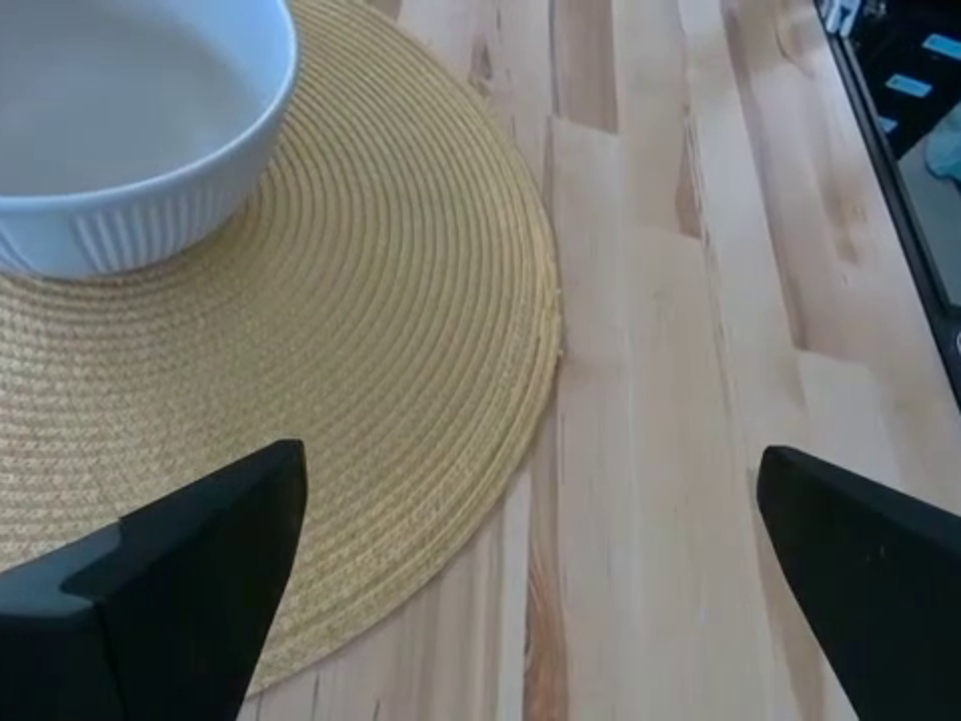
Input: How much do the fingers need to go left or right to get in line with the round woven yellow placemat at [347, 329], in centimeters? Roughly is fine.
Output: About 6 centimeters left, I think.
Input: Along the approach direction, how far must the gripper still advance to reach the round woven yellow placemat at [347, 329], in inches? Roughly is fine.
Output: 6 inches forward.
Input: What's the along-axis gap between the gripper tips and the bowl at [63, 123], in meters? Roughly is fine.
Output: About 0.18 meters along the axis.
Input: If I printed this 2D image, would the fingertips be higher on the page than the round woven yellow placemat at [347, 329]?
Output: No.
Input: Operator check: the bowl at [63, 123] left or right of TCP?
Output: Looks like left.
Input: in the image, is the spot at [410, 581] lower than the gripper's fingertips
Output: Yes.
